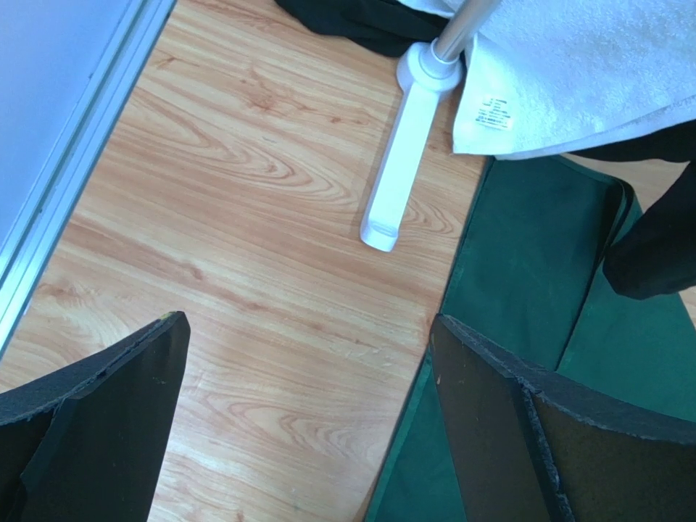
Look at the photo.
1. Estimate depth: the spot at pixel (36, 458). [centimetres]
6.4cm
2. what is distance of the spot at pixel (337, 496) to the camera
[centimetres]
38.3cm
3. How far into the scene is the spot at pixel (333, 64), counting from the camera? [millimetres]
452mm
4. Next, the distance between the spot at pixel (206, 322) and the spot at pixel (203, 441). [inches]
3.7in
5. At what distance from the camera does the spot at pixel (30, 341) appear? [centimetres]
34.8cm
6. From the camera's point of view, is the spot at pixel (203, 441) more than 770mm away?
No
